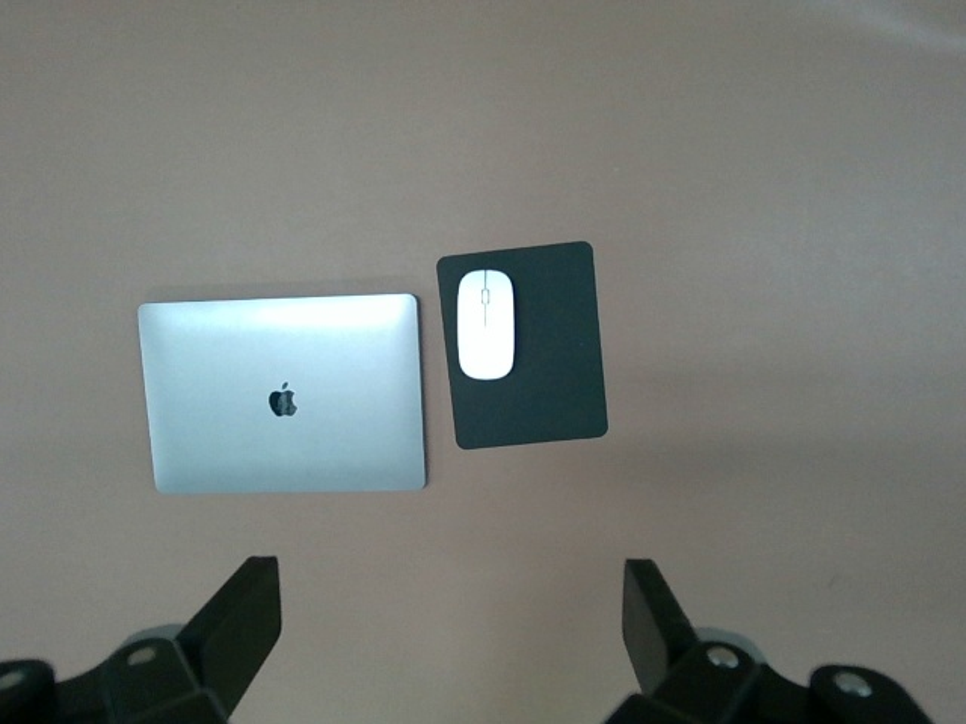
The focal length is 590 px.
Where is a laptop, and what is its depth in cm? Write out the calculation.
Position in the image: (276, 395)
Edges: (146, 401), (421, 391)
Apparent size = sqrt((421 - 146)^2 + (401 - 391)^2) = 275 px
True size: about 30.5 cm
Distance from the camera = focal length * true size / apparent size = 590 * 30.5 / 275 = 65.4 cm
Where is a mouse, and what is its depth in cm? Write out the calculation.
Position in the image: (485, 297)
Edges: (486, 270), (486, 379)
Apparent size = 379 - 270 = 109 px
True size: about 11.4 cm
Distance from the camera = focal length * true size / apparent size = 590 * 11.4 / 109 = 61.7 cm
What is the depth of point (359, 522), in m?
0.652
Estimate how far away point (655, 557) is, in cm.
64.5
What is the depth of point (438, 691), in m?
0.672
